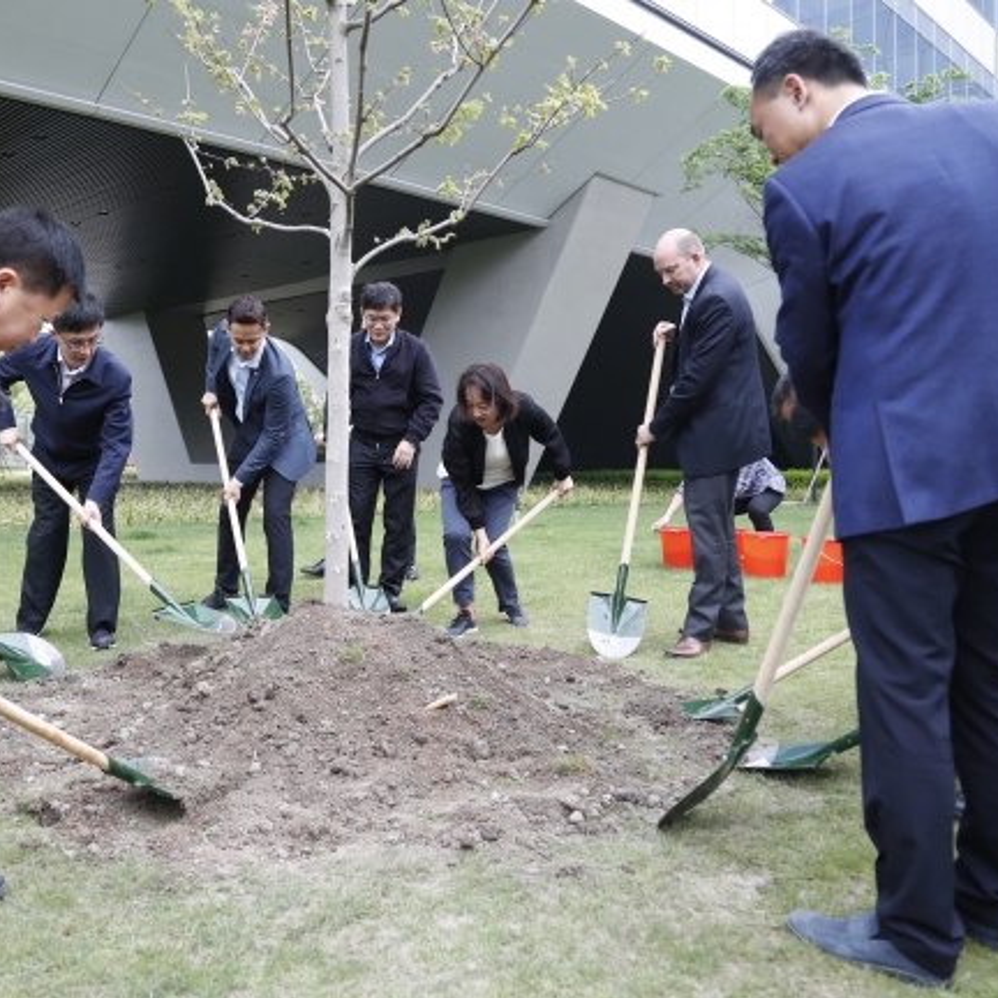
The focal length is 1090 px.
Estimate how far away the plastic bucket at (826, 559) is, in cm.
714.8
